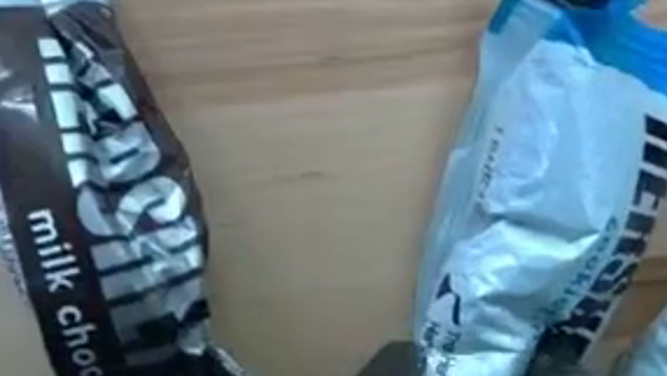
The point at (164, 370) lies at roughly 3.7 inches from the camera.
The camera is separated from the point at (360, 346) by 4.2 inches.
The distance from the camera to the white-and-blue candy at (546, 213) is 3.5 inches.
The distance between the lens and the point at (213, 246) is 4.2 inches.
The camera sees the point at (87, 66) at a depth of 3.6 inches.
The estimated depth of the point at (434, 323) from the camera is 3.6 inches.
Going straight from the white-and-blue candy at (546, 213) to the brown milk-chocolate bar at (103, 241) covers 2.0 inches.
